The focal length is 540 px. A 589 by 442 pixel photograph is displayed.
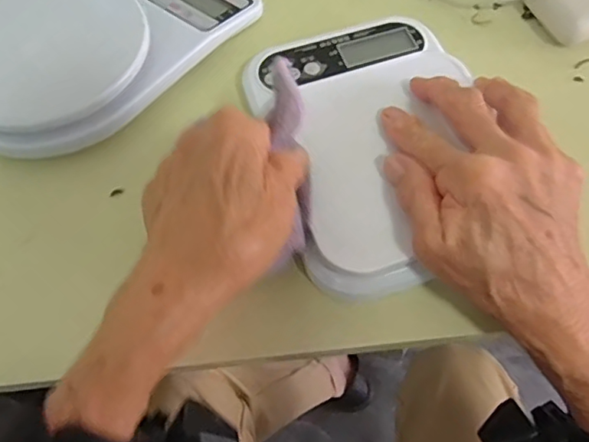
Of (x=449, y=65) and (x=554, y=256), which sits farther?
(x=449, y=65)

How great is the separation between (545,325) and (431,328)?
64 mm

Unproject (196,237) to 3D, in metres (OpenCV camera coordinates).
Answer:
(-0.040, 0.007, 0.223)

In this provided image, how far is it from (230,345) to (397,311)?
0.321 feet

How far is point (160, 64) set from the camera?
1.244 ft

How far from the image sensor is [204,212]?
8.95 inches

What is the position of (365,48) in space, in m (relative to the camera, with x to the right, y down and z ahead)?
(0.051, -0.124, 0.385)

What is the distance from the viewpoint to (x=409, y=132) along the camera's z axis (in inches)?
12.19

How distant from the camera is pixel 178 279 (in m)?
0.217

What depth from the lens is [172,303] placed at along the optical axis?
215 mm

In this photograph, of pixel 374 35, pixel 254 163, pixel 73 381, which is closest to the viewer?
pixel 73 381

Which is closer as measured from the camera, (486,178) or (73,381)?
(73,381)

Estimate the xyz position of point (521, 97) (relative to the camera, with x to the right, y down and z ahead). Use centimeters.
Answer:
(12.7, -6.9, 29.8)

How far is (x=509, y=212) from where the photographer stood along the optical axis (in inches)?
10.34

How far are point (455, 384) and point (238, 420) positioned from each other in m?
0.240

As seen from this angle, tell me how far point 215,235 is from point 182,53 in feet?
0.699

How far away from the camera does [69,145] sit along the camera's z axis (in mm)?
364

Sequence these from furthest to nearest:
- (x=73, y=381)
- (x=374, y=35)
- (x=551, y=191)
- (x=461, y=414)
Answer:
(x=461, y=414), (x=374, y=35), (x=551, y=191), (x=73, y=381)

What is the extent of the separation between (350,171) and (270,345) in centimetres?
11.0

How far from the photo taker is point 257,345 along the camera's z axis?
0.983ft

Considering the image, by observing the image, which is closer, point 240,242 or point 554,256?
point 240,242

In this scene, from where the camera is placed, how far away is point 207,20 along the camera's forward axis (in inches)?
16.04

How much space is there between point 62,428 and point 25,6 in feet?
1.084
